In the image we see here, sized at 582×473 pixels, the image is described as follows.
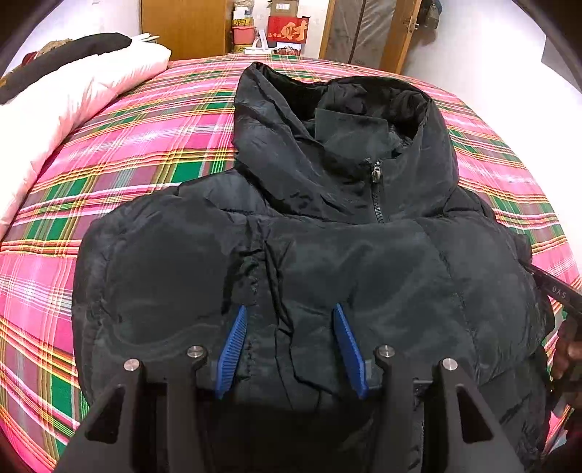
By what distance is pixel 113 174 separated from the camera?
0.746 feet

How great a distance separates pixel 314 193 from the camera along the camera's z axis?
6.86 inches

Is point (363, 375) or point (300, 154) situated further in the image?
point (300, 154)

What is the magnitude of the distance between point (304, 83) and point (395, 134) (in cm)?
14.5

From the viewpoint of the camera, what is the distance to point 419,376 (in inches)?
2.45

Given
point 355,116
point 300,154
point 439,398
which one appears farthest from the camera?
point 355,116

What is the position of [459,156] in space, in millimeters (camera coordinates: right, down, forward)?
(377, -204, 350)

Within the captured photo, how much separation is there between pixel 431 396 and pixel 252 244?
131 millimetres

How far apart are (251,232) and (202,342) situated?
8.0 cm

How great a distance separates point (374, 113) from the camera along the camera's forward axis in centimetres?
26.2

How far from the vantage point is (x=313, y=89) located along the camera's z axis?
25.5cm

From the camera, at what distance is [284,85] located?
0.795 ft

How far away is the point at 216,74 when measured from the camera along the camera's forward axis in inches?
19.07

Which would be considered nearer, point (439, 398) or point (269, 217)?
point (439, 398)

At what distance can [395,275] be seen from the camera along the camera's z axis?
12.9 cm

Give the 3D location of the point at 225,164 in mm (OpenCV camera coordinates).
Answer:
(-74, -101, 244)

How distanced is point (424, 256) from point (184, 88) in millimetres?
622
